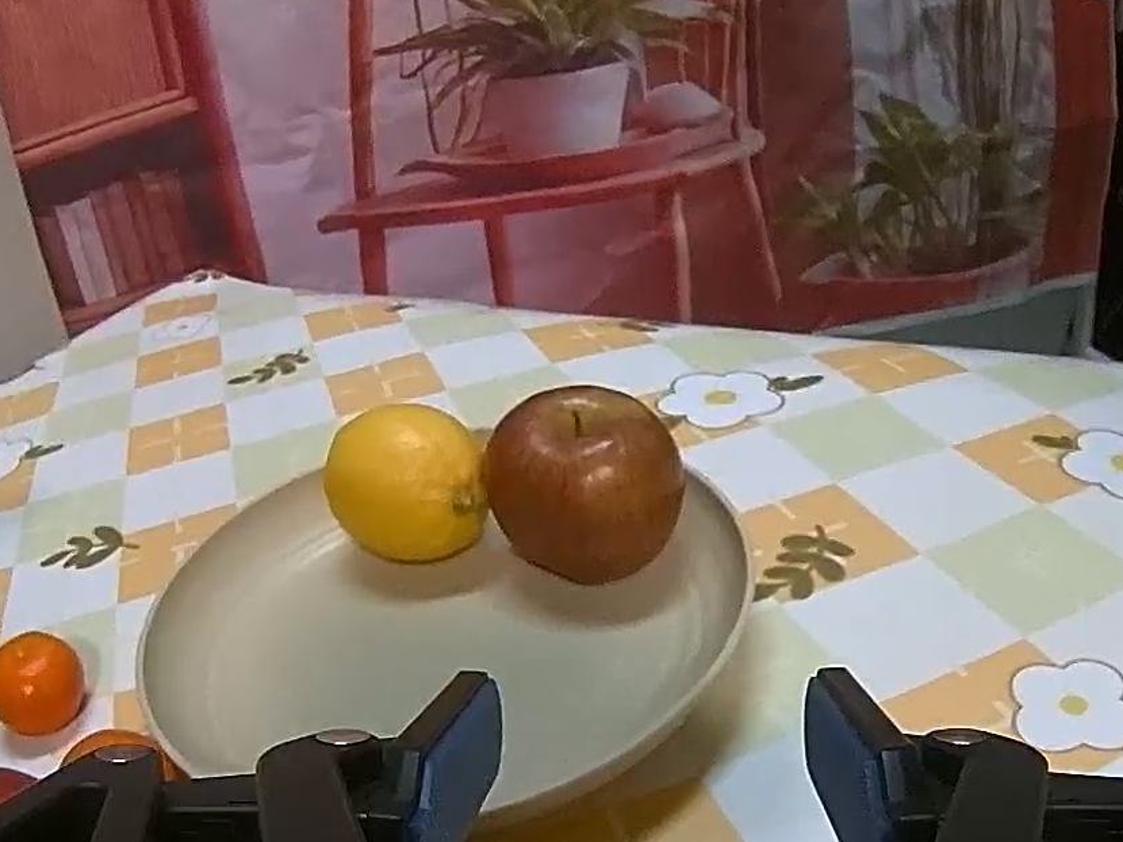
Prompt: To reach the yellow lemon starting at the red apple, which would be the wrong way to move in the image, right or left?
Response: right

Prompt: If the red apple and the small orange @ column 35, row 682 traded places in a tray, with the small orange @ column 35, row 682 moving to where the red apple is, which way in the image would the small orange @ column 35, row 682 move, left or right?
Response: right

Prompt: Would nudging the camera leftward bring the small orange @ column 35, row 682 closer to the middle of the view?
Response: yes

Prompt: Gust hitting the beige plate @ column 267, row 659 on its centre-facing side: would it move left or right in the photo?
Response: left

